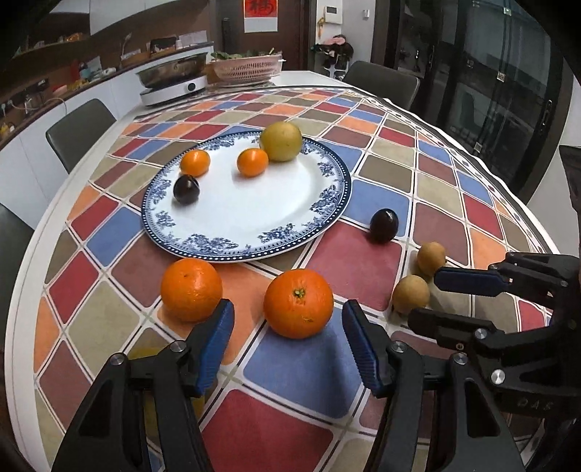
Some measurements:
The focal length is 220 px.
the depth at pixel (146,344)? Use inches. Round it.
About 5 in.

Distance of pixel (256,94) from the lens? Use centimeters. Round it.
About 49 cm.

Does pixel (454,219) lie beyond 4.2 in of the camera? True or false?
True.

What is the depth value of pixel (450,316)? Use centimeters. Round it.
About 9 cm.

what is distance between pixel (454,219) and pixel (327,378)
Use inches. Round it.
About 8 in.

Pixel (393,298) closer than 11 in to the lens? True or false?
True.

